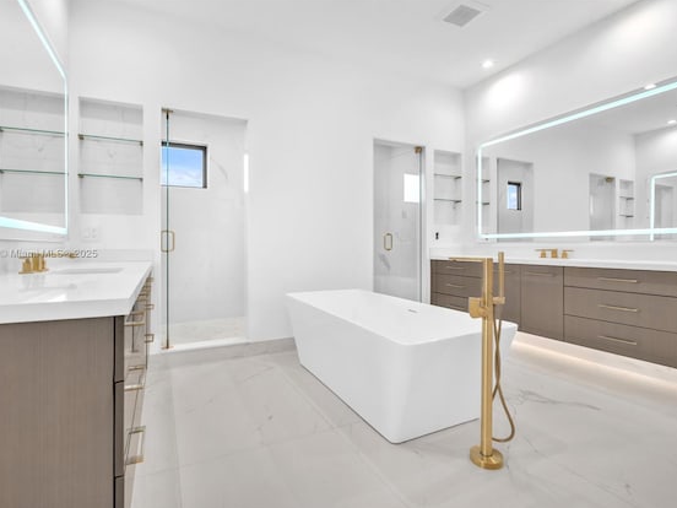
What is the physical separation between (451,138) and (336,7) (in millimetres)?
2080

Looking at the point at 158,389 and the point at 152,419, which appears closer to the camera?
the point at 152,419

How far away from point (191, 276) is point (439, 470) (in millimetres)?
3475

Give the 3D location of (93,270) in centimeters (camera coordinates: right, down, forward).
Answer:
(-140, 9, 207)

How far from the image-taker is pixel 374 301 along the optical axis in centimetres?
307

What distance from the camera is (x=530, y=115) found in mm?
3723

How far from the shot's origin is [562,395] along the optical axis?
241 cm

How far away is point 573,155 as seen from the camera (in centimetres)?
342

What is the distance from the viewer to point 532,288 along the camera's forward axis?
315cm

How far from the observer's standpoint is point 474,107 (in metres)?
4.34

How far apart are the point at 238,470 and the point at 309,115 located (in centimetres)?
296

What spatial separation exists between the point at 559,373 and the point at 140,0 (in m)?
4.28

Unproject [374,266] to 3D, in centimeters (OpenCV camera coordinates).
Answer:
(39, 14, 400)

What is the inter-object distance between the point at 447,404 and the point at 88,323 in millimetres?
1664

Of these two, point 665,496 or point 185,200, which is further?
point 185,200

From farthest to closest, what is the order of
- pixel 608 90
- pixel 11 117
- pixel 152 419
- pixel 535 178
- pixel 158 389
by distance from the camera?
1. pixel 535 178
2. pixel 608 90
3. pixel 158 389
4. pixel 152 419
5. pixel 11 117

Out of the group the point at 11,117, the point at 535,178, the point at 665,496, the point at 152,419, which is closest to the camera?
the point at 665,496

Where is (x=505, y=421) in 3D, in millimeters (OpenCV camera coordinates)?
(923, 925, 2045)

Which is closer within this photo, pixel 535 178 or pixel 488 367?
pixel 488 367

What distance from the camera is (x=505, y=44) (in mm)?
3503

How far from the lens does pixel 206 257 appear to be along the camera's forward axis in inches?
170

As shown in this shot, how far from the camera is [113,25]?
2.79 meters

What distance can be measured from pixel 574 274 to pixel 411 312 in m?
1.29
